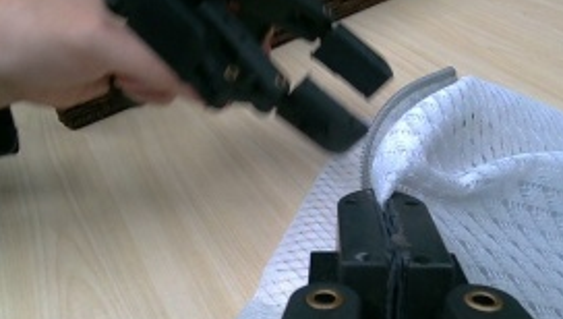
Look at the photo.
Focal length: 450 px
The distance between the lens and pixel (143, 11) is 190 millimetres.
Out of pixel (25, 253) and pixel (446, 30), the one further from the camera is pixel (446, 30).
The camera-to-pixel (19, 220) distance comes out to 315 millimetres.
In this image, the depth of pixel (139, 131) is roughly 366 millimetres.
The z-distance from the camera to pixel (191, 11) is 188 millimetres.
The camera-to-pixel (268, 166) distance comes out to 309 millimetres.
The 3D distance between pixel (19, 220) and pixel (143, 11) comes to 199 millimetres.
